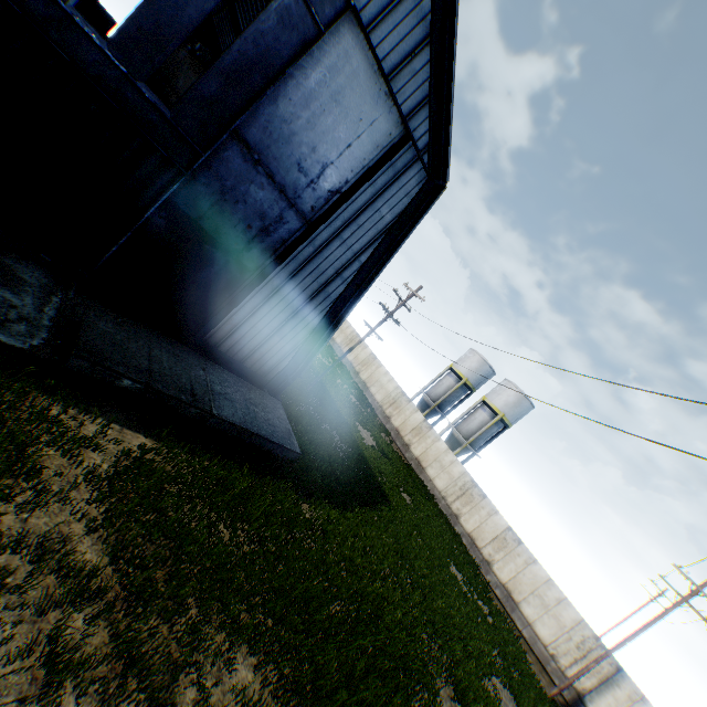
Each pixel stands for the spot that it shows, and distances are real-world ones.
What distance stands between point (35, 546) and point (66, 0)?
1035 cm

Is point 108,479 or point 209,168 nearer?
point 108,479

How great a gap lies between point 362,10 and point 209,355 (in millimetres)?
11554

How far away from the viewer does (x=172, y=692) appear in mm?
5566

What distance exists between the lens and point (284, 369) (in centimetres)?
1536

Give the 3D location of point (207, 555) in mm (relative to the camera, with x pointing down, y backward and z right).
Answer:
(4420, -7750, -3209)

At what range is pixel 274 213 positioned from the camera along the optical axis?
1149cm

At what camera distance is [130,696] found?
16.4ft

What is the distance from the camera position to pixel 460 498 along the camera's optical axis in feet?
92.8

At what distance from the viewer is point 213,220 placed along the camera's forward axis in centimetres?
1085

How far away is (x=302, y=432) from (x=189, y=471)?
744 centimetres

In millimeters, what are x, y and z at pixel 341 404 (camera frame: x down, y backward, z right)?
(3796, -26125, -857)

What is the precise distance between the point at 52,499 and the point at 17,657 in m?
2.38

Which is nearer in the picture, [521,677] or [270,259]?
[270,259]

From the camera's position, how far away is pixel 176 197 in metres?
10.1

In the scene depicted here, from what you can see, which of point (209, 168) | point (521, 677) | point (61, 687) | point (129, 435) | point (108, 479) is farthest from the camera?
point (521, 677)

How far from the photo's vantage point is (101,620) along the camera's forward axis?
5480 millimetres

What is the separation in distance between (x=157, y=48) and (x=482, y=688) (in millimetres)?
21849

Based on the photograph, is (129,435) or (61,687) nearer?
(61,687)

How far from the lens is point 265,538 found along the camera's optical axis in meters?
9.38

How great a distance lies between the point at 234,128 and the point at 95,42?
10.4ft

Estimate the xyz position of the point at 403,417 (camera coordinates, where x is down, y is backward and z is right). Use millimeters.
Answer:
(6227, -34656, 4928)

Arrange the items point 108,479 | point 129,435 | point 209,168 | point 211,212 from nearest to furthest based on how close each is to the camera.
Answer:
point 108,479, point 129,435, point 209,168, point 211,212
